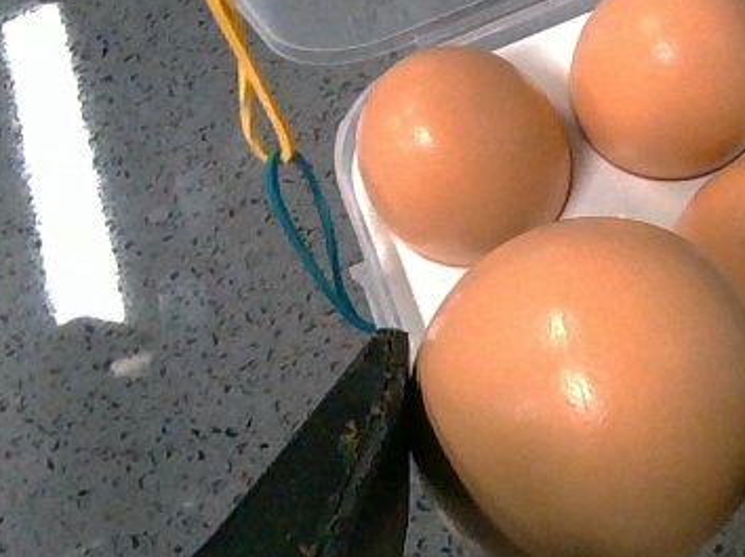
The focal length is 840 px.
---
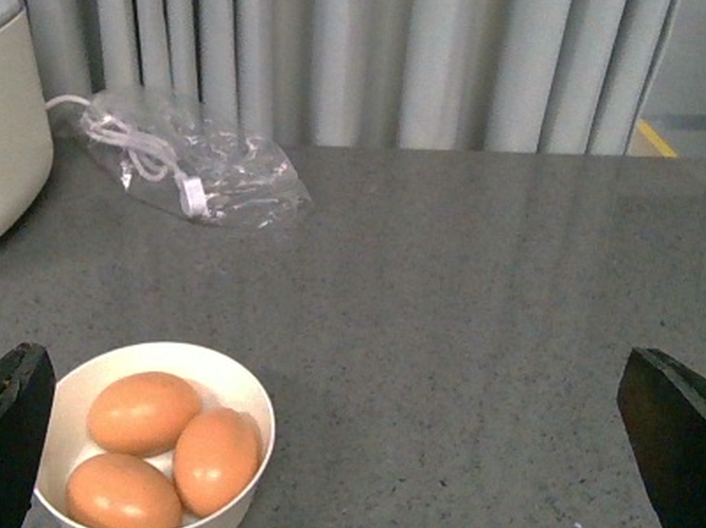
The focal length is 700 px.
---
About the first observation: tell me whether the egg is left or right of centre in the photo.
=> right
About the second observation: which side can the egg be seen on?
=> left
